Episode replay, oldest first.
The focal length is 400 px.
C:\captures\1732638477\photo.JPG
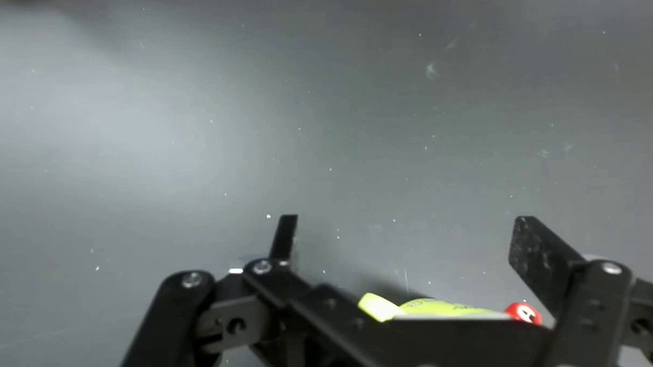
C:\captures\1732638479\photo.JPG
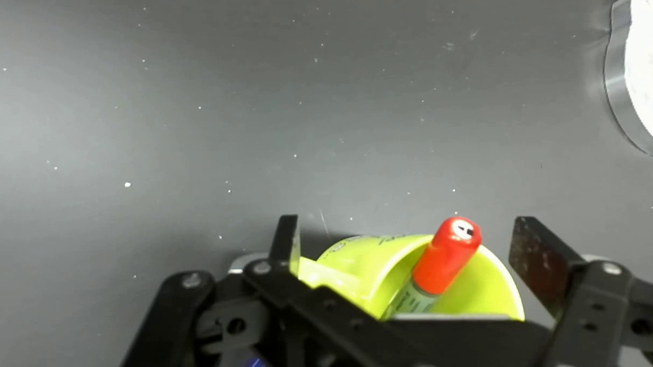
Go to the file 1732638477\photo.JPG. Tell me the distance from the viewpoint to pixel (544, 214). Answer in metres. Around 0.348 m.
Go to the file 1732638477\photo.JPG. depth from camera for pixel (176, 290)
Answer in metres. I'd estimate 0.103 m.
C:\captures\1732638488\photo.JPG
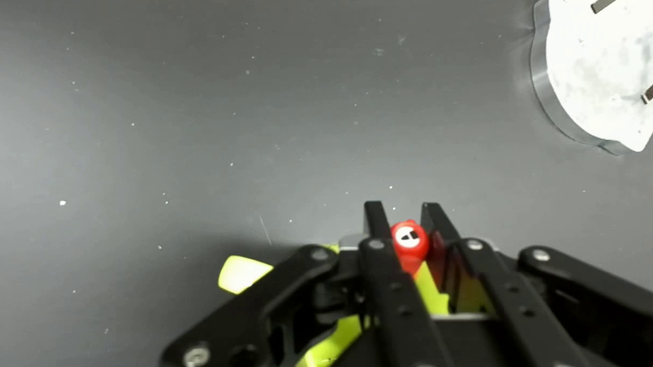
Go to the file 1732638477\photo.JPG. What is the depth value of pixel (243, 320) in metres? That's 0.115 m.
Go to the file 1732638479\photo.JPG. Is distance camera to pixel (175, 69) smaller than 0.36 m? Yes.
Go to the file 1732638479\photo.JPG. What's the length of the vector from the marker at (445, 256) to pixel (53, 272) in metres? Around 0.201 m, point to point.
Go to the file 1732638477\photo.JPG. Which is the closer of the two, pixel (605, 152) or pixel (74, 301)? Looks like pixel (74, 301).
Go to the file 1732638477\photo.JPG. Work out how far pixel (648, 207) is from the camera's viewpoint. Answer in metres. Approximately 0.370 m.
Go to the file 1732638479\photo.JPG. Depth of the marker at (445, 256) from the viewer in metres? About 0.166 m from the camera.
